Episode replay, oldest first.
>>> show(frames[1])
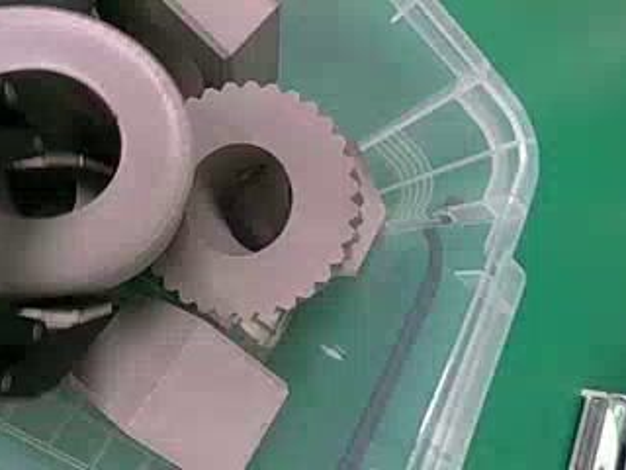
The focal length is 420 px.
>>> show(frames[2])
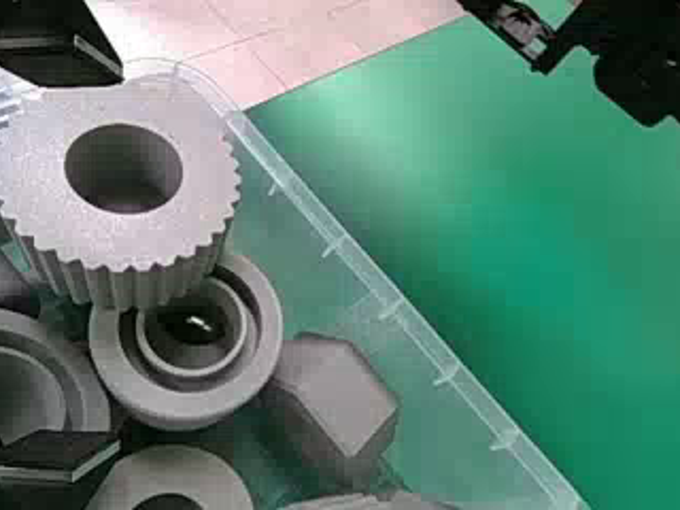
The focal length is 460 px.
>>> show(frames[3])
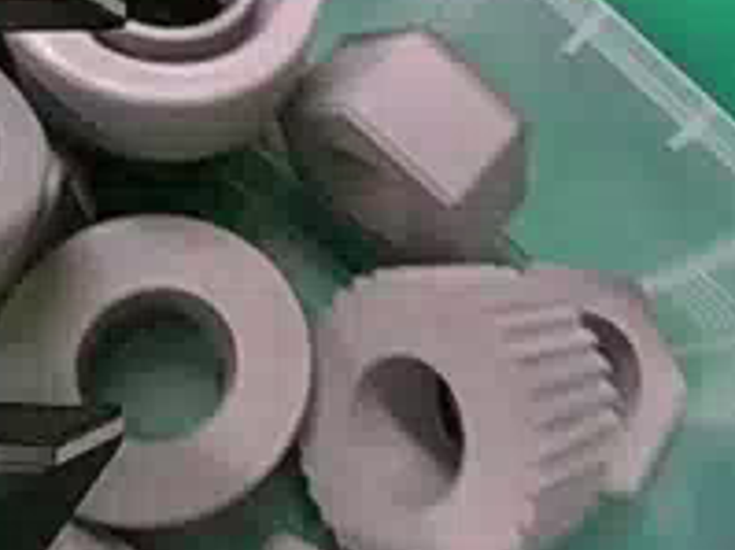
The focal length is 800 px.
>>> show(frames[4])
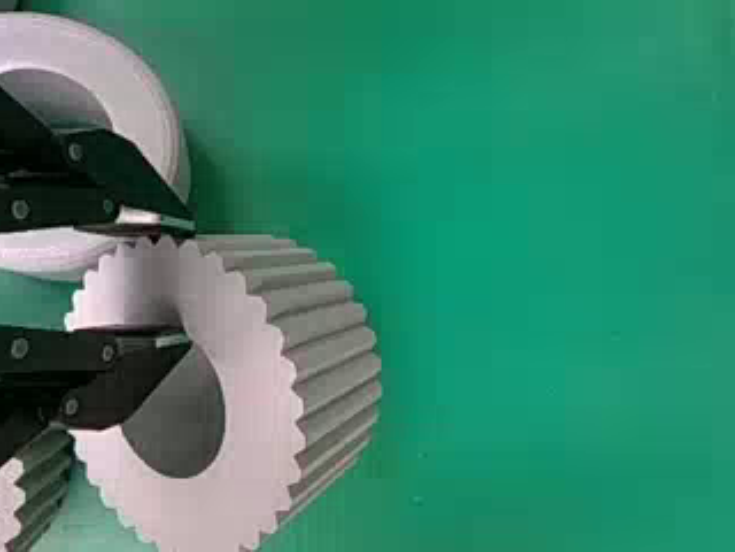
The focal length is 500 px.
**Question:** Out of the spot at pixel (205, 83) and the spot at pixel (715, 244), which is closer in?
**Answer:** The spot at pixel (205, 83) is closest.

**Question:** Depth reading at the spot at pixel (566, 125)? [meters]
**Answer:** I'd say 0.310 m.

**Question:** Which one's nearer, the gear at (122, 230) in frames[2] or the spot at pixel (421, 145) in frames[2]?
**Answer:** Should be the gear at (122, 230) in frames[2].

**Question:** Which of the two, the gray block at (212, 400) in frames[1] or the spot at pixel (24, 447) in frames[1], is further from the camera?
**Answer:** The spot at pixel (24, 447) in frames[1], it's more distant.

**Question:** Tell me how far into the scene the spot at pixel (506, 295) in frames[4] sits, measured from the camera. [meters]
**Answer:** 0.289 m.

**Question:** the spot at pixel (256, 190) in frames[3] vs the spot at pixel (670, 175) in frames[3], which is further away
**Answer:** The spot at pixel (256, 190) in frames[3] is farther.

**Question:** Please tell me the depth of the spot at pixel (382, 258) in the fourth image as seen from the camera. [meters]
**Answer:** About 0.271 m.

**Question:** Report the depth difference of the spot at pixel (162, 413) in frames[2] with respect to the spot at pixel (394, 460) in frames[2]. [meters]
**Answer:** Looks like -0.124 m.

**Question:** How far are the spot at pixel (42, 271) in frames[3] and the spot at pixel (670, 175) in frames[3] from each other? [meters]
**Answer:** My estimate is 0.211 m.

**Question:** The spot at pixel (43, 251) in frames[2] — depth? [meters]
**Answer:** Roughly 0.184 m from the viewpoint.

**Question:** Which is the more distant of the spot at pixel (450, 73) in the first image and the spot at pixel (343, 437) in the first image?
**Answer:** The spot at pixel (450, 73) in the first image is deeper.

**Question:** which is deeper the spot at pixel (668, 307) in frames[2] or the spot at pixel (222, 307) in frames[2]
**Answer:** The more distant is the spot at pixel (668, 307) in frames[2].

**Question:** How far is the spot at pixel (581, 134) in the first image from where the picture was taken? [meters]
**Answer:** Estimated at 0.523 m.

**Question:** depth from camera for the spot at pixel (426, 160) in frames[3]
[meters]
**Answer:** That's 0.270 m.

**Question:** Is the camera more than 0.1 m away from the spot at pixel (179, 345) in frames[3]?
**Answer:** yes

